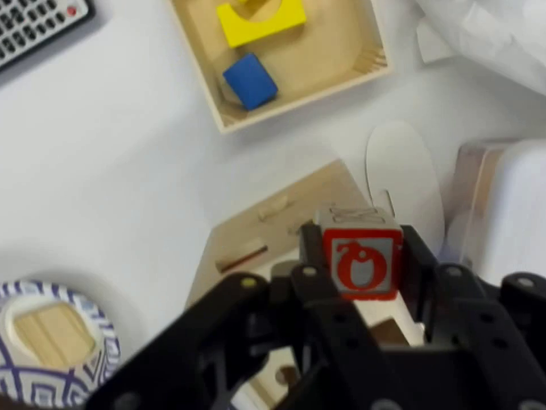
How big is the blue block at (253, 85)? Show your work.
Physical span ~ 3.6 cm
Edges: (236, 62), (265, 102)
Span in pixels = sqrt((265 - 236)**2 + (102 - 62)**2) = 49 px
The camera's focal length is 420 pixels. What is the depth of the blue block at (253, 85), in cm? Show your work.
Distance = focal length * physical span / span in pixels = 420 * 3.6 / 49 = 30.9 cm
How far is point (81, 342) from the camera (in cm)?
42.3
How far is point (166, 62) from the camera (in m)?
0.33
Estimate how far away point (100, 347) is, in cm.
41.9
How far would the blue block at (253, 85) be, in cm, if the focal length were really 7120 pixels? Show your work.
Distance = focal length * physical span / span in pixels = 7120 * 3.6 / 49 = 523.1 cm
